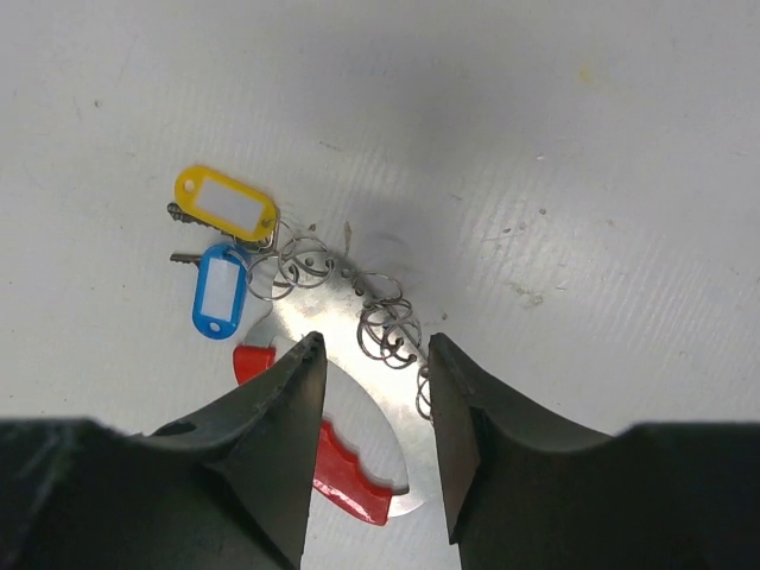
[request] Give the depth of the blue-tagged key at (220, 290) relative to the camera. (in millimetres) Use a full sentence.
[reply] The range from the camera to the blue-tagged key at (220, 290) is 219 millimetres.
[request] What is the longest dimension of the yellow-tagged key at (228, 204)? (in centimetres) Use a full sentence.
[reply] The longest visible dimension of the yellow-tagged key at (228, 204) is 4.9 centimetres.
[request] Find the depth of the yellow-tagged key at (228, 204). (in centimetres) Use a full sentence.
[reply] The range from the camera to the yellow-tagged key at (228, 204) is 20.8 centimetres.
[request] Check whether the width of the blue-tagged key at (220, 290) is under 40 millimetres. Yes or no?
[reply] yes
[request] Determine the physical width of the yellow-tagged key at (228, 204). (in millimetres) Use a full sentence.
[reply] Measured across, the yellow-tagged key at (228, 204) comes to 23 millimetres.
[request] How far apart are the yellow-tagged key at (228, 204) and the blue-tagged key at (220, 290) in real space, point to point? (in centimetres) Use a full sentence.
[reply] Measured in 3D, the distance from the yellow-tagged key at (228, 204) to the blue-tagged key at (220, 290) is 4.1 centimetres.
